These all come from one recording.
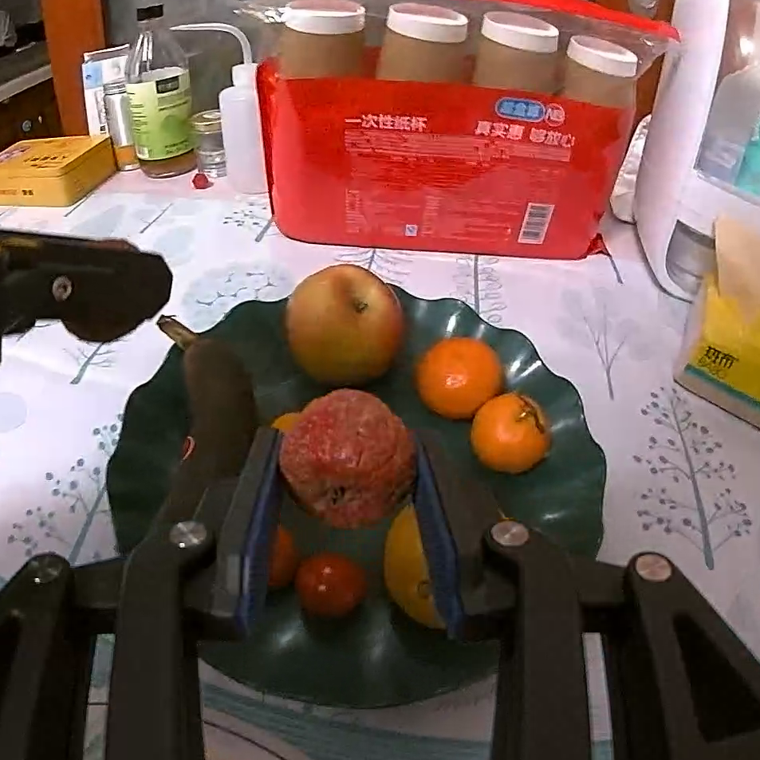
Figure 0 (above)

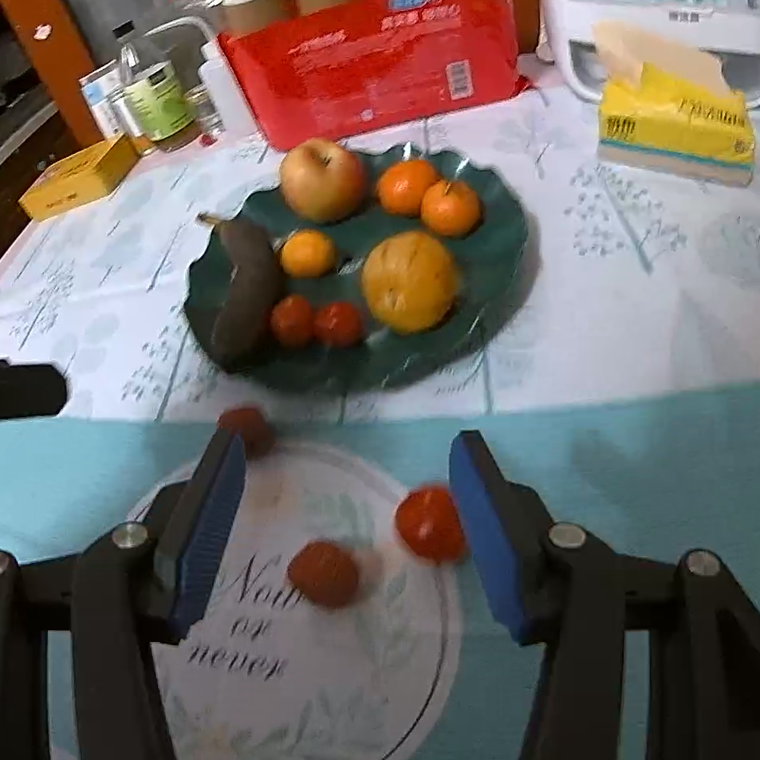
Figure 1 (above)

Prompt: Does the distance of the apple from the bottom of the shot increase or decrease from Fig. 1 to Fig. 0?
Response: decrease

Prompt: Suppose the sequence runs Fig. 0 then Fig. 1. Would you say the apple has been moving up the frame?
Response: yes

